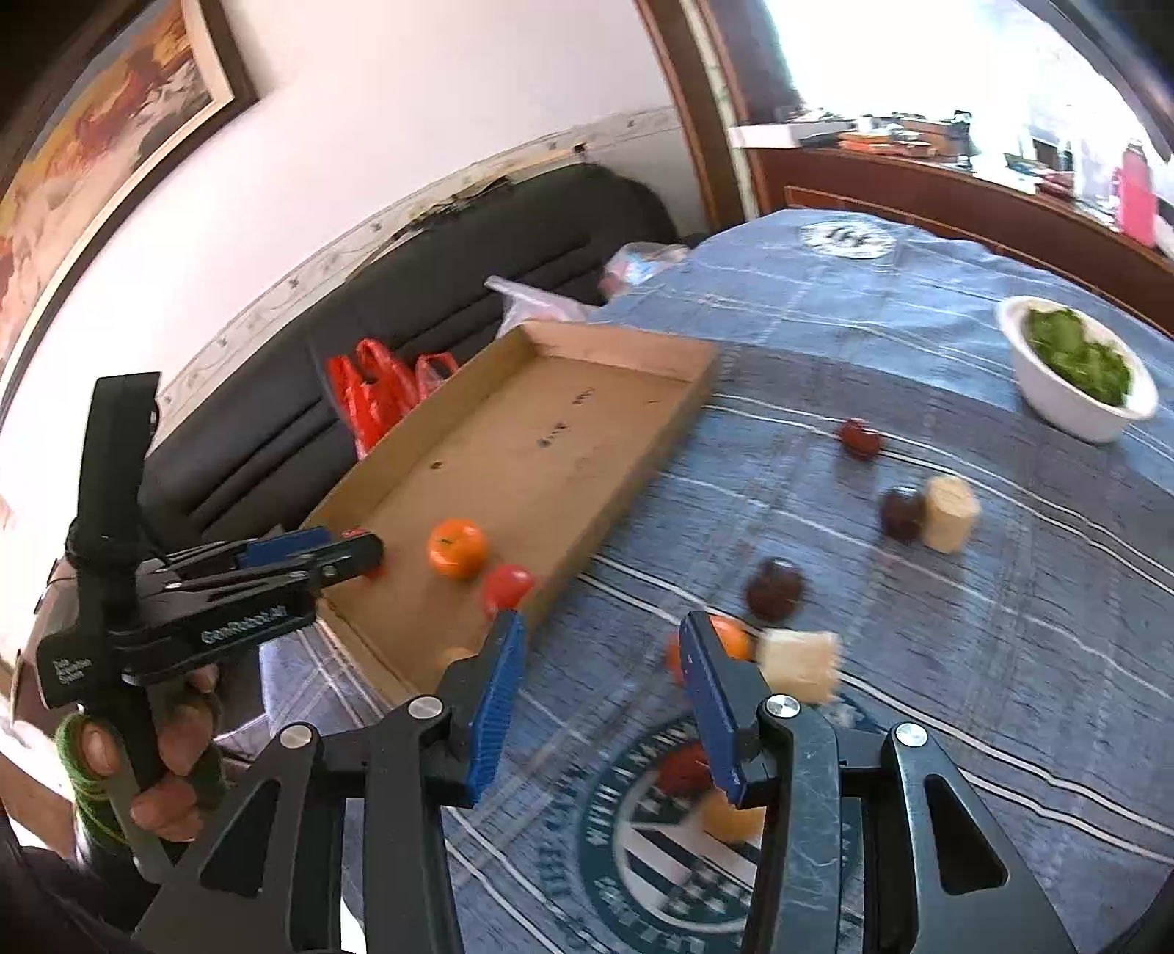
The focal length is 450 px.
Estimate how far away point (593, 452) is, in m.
0.310
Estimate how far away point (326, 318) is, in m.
0.943
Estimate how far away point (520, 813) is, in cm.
16.7
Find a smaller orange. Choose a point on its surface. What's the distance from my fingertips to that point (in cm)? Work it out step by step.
Where the fingertips would meet: pixel (602, 629), depth ≈ 12.9 cm
Smaller orange: pixel (458, 548), depth ≈ 24.9 cm
Forward = object depth − fingertip depth = 24.9 − 12.9 = 12.0 cm
Right of the fingertips ≈ -8.0 cm
Down from the fingertips ≈ -1.2 cm
Straight-line distance = √(forward² + right² + down²) = √(12.0² + (-8.0)² + (-1.2)²) = 14.5 cm
